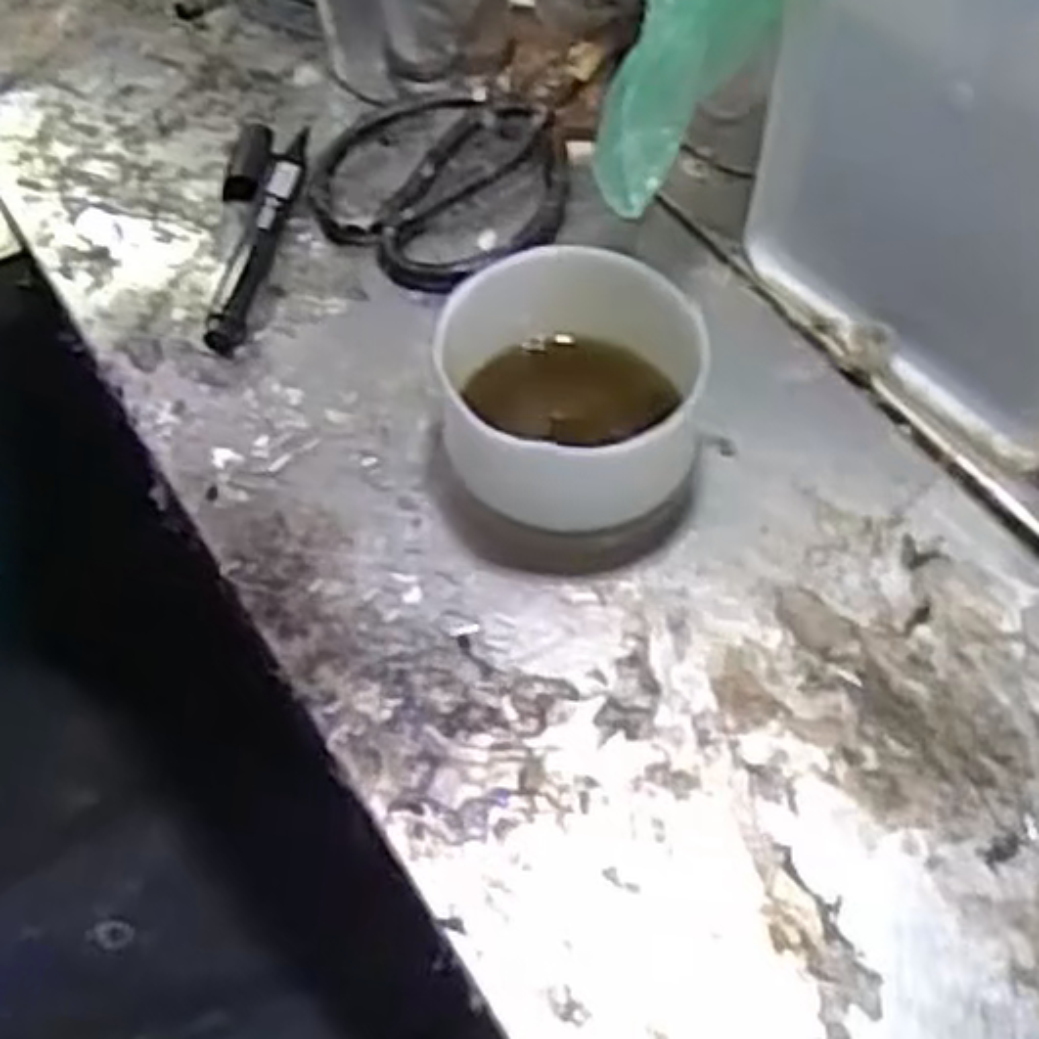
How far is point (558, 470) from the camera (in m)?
0.47
